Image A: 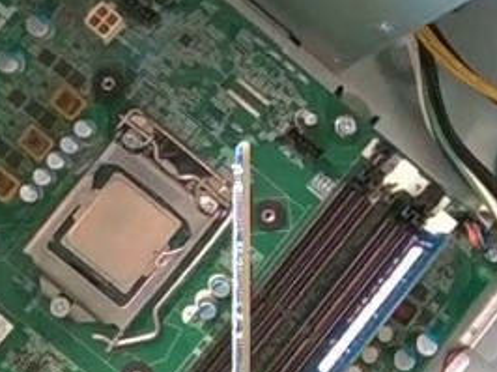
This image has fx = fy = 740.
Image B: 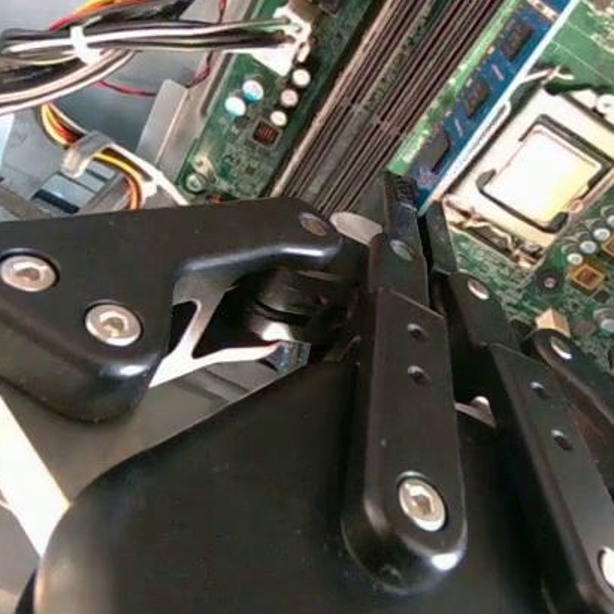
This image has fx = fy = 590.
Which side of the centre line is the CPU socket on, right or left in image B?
right
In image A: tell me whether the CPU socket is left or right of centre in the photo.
left
